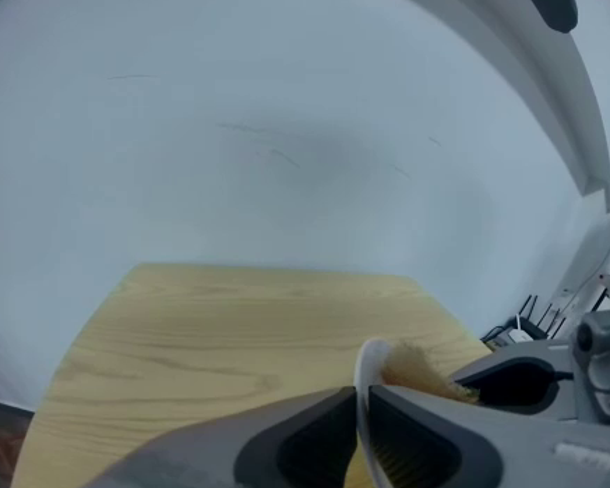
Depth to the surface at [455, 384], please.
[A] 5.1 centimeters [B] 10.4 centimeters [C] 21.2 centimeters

B

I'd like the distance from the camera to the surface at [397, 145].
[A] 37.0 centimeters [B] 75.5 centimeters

A

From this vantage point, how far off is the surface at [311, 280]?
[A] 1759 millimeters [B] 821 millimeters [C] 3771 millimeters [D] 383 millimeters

D

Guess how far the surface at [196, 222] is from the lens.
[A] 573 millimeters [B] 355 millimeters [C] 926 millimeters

B

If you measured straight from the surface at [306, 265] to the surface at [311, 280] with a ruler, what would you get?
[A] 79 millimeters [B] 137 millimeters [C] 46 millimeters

C

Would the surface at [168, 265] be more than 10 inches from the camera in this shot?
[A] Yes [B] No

A

